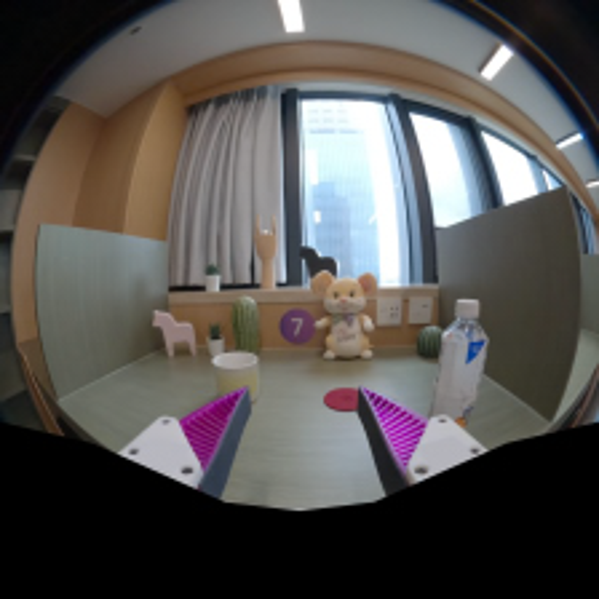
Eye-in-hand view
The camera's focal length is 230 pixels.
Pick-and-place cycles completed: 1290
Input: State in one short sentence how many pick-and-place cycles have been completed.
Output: 1290 pick-and-place cycles have been completed.
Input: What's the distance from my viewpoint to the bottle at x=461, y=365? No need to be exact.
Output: 20 cm
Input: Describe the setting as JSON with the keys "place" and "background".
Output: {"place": "an indoor desk with partition panels on both sides", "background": "large windows with a grey curtain and a tall building outside"}
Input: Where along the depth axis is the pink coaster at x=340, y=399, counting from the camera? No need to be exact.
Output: 43 cm
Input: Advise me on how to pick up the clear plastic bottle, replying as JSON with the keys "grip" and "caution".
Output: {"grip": "close the jaws gently around the body and keep it upright", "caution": "avoid squeezing hard, as thin plastic can buckle"}
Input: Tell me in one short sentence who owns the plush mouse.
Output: I can't tell from the photo who owns the plush mouse.
